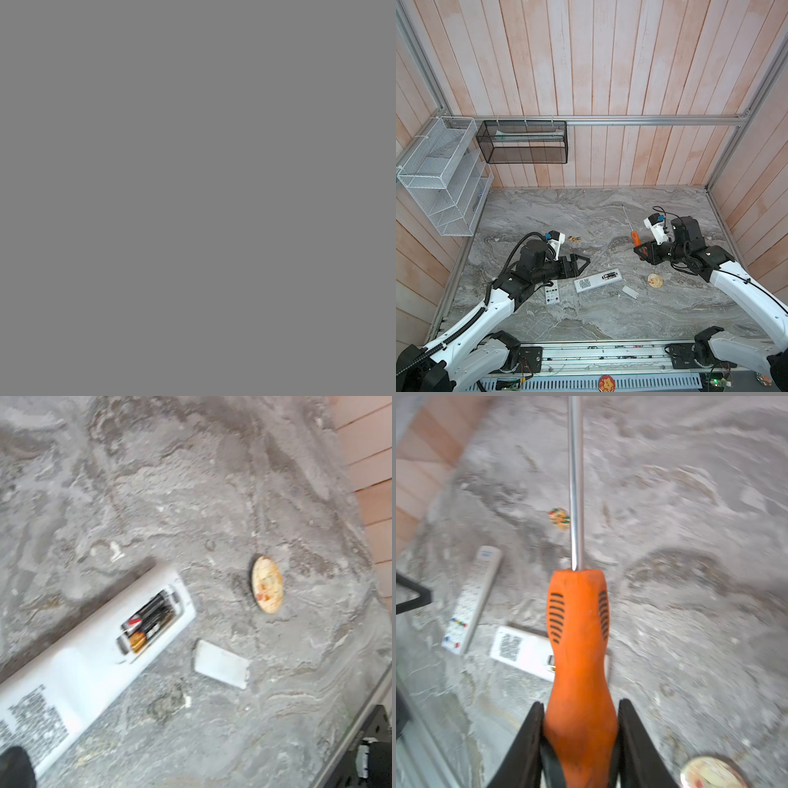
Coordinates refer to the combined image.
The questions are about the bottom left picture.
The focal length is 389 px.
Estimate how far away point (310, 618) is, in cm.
47.2
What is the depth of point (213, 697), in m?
0.328
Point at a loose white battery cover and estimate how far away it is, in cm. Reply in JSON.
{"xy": [221, 662], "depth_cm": 33.3}
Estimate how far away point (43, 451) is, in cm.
26.2
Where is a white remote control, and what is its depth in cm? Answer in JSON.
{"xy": [55, 694], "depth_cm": 21.5}
